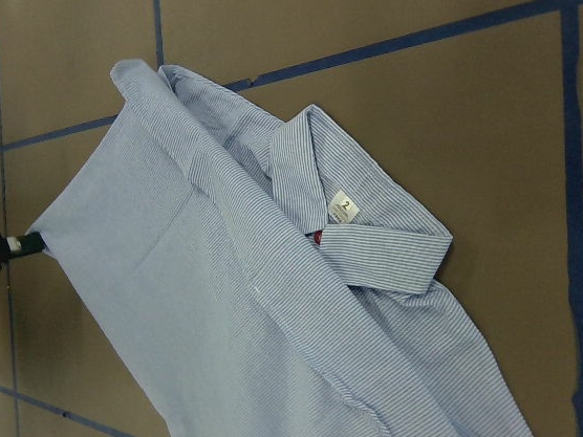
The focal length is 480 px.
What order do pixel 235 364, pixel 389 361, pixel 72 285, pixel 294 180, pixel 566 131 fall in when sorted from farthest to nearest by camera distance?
pixel 72 285 > pixel 235 364 > pixel 294 180 > pixel 389 361 > pixel 566 131

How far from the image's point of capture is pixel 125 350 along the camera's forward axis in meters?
0.553

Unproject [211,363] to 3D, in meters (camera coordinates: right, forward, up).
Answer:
(-0.079, 0.473, -0.142)

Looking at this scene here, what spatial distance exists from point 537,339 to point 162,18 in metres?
0.461

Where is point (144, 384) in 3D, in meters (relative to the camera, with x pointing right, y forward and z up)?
(-0.164, 0.537, -0.184)

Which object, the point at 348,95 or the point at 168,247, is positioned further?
the point at 168,247

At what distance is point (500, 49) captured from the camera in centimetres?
32.9

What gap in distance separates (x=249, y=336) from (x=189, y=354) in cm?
9.0

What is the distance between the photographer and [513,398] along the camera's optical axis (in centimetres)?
32.7

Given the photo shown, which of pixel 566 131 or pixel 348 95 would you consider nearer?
pixel 566 131

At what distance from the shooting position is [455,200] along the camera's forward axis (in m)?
0.351

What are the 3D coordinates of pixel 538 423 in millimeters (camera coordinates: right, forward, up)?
(166, 322, -138)

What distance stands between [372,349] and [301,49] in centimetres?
25.3

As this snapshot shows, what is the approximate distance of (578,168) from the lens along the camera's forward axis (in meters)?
0.306

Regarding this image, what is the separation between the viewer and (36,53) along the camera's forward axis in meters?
0.661

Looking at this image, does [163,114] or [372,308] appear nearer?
[372,308]

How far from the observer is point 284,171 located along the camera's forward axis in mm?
420

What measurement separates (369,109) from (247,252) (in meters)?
0.156

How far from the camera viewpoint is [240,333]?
44.6cm

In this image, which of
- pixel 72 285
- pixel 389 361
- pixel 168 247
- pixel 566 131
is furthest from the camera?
pixel 72 285

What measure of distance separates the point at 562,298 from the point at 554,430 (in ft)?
0.290

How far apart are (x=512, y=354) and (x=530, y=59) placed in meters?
0.199

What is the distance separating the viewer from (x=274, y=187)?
16.81 inches
